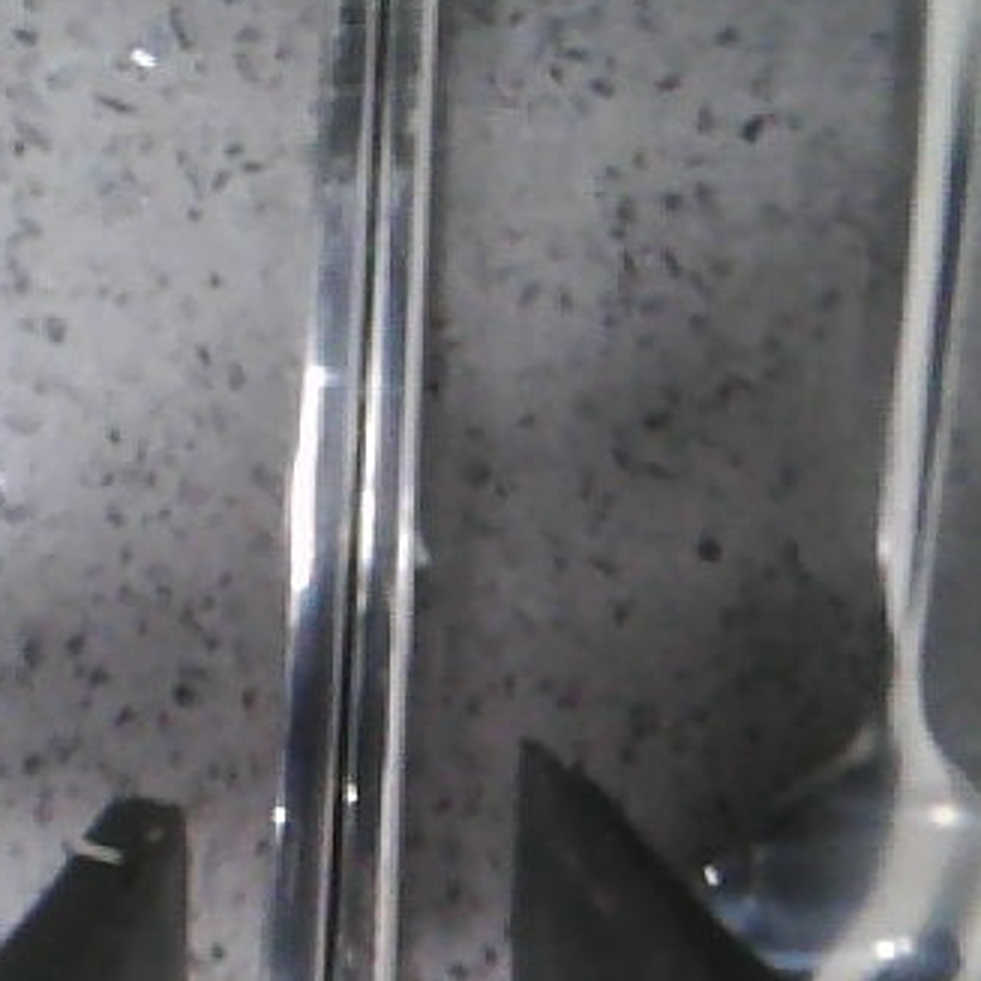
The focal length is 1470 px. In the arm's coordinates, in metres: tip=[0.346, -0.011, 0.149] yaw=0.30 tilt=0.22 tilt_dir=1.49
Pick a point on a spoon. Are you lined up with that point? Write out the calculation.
Spoon: at (871, 892)
Where the gripper would land: (338, 761)
Error right in the image ≈ 0.057 m
Error up in the image ≈ -0.018 m
Image right, in the arm's axes = (cos(yaw), sin(yaw)) = (cos(0.30), sin(0.30)) = (0.955, 0.296)
Image up, in the arm's axes = (-sin(yaw), cos(yaw)) = (-0.296, 0.955)
Move = error right · image right + error up · image up = 0.057 · (0.955, 0.296) + (-0.018) · (-0.296, 0.955) = (0.060, 0.000) m
Target = tip + move = (0.346, -0.011) + (0.060, 0.000) = (0.406, -0.011) m
Length of the move = √(0.060² + 0.000²) = 0.060 m
Lined up (within 0.02 m)? 0.060 ≥ 0.02, so no
